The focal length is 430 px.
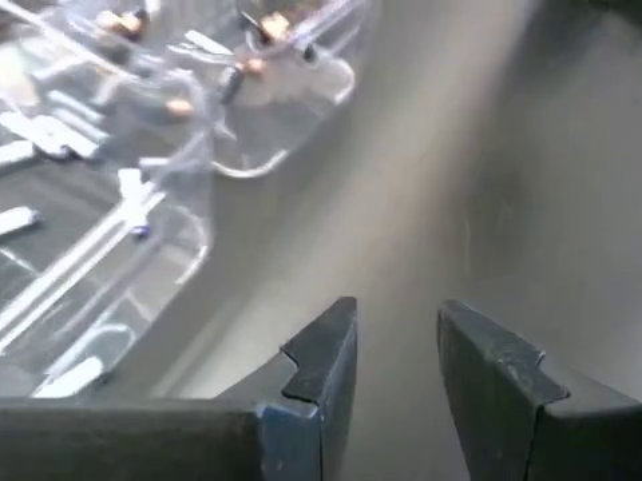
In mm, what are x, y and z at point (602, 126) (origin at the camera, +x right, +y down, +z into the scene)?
(244, -99, 355)

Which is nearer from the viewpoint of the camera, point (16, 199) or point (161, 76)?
point (16, 199)

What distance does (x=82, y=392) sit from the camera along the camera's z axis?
223mm

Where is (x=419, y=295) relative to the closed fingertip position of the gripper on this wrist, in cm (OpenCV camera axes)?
(4.2, 1.4, 15.7)

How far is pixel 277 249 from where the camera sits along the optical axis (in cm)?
27.3

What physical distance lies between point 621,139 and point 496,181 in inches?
5.36

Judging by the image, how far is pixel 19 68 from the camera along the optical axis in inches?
12.72

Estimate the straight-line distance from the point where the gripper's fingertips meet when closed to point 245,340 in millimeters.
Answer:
153

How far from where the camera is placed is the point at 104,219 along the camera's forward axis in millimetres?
272

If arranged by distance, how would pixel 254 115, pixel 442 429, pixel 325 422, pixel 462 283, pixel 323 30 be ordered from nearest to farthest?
pixel 325 422 < pixel 442 429 < pixel 462 283 < pixel 254 115 < pixel 323 30

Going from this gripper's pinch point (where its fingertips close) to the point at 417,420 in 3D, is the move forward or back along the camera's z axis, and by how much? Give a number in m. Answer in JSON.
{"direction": "forward", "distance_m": 0.121}

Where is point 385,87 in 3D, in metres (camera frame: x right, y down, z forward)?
(0.054, -0.125, 0.352)

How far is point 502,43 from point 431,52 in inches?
3.06

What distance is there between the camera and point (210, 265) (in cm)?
26.5

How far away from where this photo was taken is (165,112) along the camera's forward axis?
0.315m

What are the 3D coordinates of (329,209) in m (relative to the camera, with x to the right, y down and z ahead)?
(0.006, -0.021, 0.291)

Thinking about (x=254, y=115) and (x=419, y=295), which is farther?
(x=254, y=115)

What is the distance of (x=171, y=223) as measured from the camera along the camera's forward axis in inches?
10.80

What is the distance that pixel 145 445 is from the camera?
0.036 meters

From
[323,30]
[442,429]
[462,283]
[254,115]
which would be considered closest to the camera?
[442,429]

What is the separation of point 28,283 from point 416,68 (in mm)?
320

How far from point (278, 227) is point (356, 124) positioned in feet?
0.354

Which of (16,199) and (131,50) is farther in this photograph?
(131,50)

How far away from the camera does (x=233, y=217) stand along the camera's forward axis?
0.925 ft

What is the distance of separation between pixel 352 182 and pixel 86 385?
0.196 m

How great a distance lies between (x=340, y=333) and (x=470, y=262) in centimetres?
21.8

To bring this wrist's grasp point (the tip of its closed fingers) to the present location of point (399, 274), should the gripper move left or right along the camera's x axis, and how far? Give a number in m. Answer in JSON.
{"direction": "right", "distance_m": 0.031}
